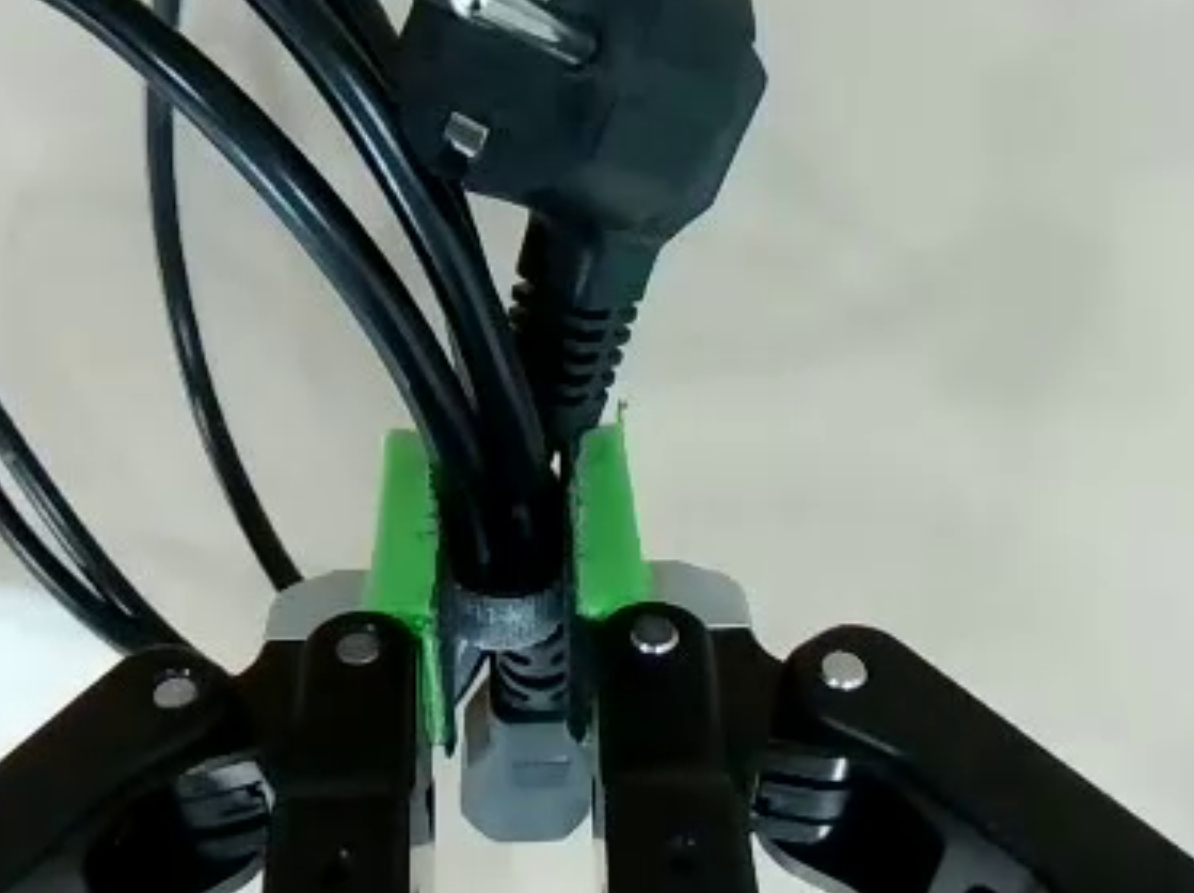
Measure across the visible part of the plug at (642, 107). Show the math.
Physical size ≈ 3.6 cm
Endpoints: (461, 184), (756, 60)
Size in the image = sqrt((756 - 461)^2 + (184 - 60)^2) = 320 px
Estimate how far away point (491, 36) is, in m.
0.12
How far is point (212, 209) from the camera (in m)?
0.28
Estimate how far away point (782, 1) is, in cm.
23.2
